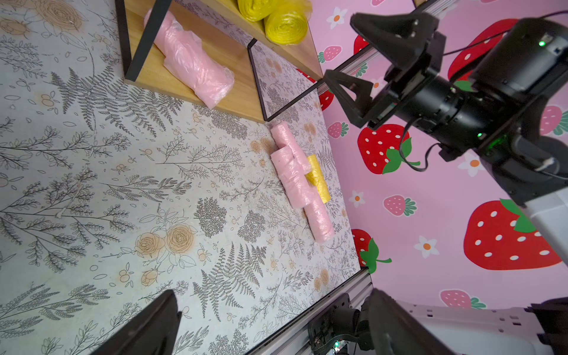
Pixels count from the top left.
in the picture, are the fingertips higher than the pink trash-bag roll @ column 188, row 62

No

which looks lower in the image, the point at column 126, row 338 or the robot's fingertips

The point at column 126, row 338

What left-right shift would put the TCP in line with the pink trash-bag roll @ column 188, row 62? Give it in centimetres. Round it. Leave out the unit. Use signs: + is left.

+14

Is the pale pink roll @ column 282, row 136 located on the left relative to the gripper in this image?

No

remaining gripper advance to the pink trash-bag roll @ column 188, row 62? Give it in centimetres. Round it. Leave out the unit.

30

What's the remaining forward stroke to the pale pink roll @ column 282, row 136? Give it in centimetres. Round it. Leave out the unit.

42

